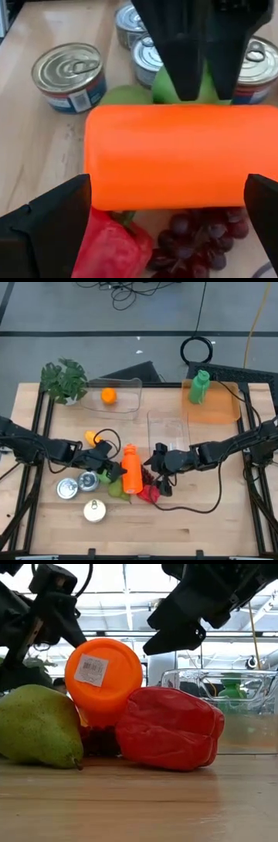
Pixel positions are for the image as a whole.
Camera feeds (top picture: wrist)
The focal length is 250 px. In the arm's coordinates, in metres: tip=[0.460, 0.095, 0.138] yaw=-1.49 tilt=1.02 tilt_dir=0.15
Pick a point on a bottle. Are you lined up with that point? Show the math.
Bottle: at (191, 154)
Spot straight below the gripper: (170, 247)
Error right in the picture ≈ 0.017 m
Error up in the picture ≈ 0.032 m
Picture right, in the arm's axes = (cos(yaw), sin(yaw)) = (cos(-1.49), sin(-1.49)) = (0.081, -0.997)
Picture up, in the arm's axes = (-sin(yaw), cos(yaw)) = (0.997, 0.081)
Move = error right × picture right + error up × picture up = 0.017 × (0.081, -0.997) + 0.032 × (0.997, 0.081) = (0.033, -0.014) m
Goal = tip + move = (0.460, 0.095) + (0.033, -0.014) = (0.493, 0.081) m
Distance to move = √(0.033² + (-0.014)²) = 0.036 m
Lined up (within 0.02 m)? 0.036 ≥ 0.02, so no
